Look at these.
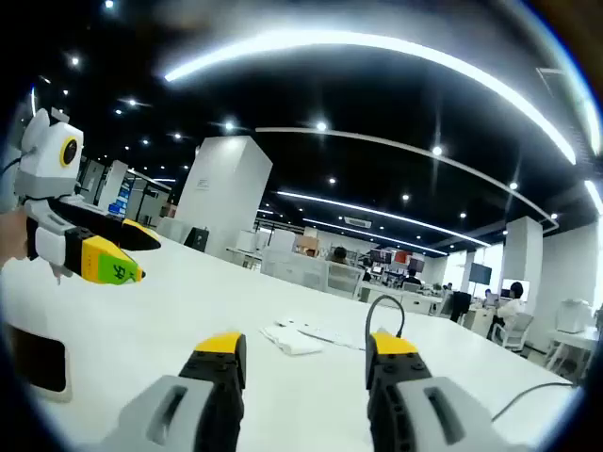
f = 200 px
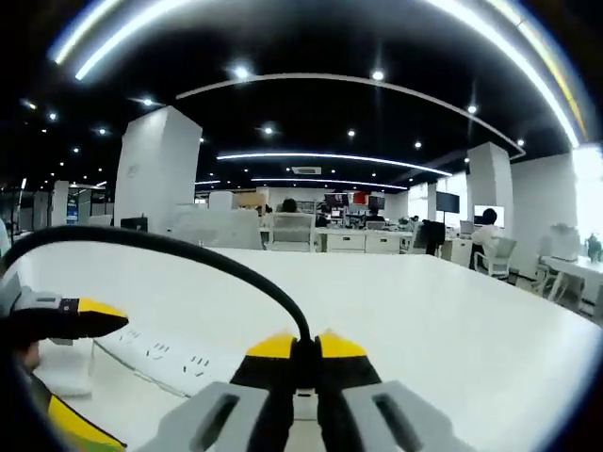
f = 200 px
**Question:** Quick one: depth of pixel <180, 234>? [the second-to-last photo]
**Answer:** 1.30 metres

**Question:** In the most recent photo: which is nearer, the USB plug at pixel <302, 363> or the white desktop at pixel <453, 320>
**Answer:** The USB plug

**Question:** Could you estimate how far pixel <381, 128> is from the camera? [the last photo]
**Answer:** 3.36 metres

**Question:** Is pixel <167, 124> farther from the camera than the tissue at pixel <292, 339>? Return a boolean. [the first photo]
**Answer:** True

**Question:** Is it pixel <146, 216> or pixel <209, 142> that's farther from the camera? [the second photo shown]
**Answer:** Pixel <209, 142>

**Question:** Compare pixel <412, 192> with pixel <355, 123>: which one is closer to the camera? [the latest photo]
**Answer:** Pixel <355, 123>

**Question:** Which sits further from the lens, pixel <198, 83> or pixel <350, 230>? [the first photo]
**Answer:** Pixel <350, 230>

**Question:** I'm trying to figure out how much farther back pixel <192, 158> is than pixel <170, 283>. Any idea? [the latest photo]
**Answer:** 2.26 metres

